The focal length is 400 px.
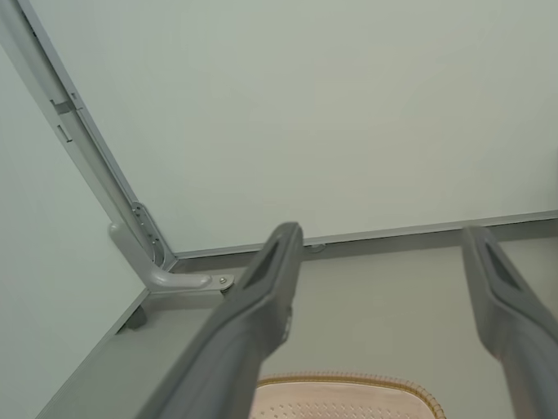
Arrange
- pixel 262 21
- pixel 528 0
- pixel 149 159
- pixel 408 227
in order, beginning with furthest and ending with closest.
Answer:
pixel 149 159 > pixel 408 227 > pixel 262 21 > pixel 528 0

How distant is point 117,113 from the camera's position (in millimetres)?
935

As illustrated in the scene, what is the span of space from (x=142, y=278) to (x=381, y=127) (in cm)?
62.9

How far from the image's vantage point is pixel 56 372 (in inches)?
31.36

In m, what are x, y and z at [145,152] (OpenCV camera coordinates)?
(-0.288, -0.127, 0.967)

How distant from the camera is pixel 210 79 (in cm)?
82.0

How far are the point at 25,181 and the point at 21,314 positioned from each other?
0.224m

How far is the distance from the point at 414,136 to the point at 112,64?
619 millimetres

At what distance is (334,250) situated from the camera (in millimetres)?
1017

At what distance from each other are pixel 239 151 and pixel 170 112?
0.521 ft

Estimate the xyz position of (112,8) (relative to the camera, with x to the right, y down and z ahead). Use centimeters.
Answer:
(-30.4, -37.5, 80.9)

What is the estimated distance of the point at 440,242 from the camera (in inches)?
35.09

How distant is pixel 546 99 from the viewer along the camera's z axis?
2.043ft

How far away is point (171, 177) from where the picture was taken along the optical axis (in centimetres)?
98.4

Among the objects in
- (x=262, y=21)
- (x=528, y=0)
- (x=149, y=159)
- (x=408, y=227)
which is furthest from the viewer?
(x=149, y=159)

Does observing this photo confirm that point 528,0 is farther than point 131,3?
No

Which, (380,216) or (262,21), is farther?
(380,216)

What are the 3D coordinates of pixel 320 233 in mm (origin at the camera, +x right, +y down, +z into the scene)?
(97, 56, 938)

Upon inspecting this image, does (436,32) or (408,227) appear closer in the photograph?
(436,32)

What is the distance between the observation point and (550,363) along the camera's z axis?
0.061m

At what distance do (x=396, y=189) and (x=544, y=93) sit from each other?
333 millimetres

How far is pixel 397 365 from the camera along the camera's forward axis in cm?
65.8

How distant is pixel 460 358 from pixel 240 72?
65.3 centimetres
